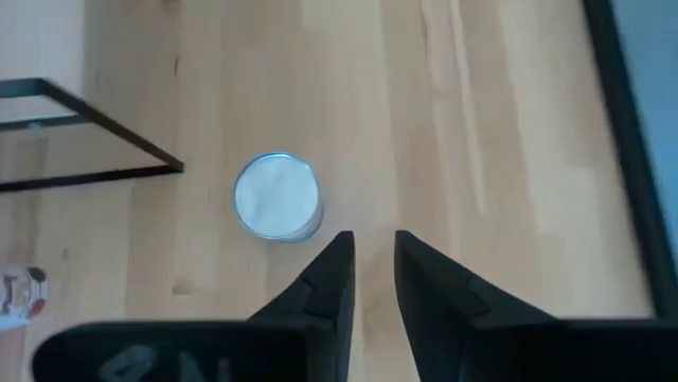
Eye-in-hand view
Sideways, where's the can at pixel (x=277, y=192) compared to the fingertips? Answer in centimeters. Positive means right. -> -6.0
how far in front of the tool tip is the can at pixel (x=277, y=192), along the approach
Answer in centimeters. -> 15.5
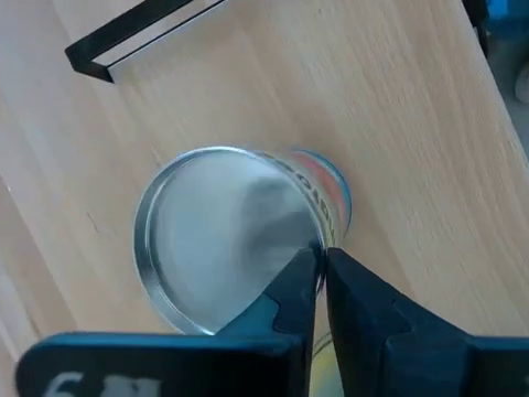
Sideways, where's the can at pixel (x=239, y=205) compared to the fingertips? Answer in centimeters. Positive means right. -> -2.6
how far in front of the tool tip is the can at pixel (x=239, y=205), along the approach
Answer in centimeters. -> 2.0
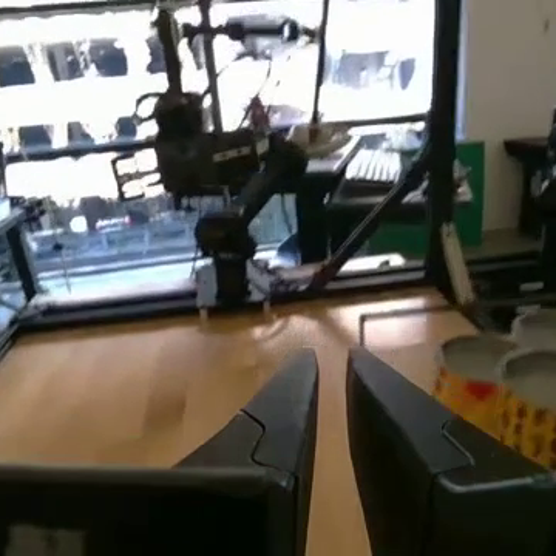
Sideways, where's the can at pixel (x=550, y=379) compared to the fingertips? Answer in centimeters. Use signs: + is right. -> +13.6
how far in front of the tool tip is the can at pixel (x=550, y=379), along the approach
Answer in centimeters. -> 14.2
